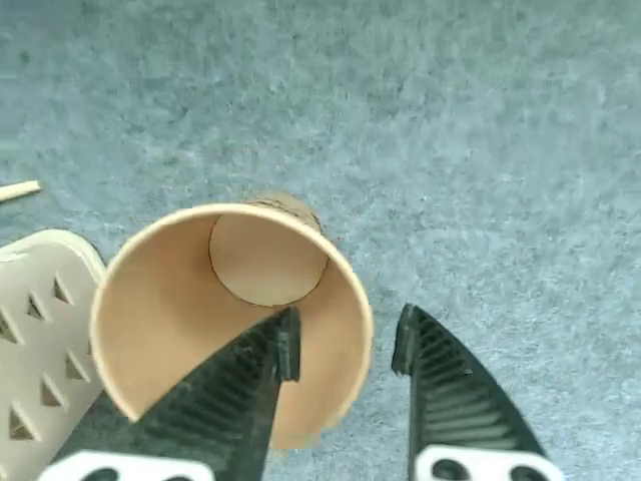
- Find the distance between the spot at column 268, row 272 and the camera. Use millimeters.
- 216 mm
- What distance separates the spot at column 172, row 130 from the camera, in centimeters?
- 20 cm
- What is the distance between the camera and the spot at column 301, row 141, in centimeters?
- 20 cm
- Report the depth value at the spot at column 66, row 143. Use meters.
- 0.21 m
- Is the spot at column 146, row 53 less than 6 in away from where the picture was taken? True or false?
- false
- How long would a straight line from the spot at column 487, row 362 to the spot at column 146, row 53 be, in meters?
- 0.22 m
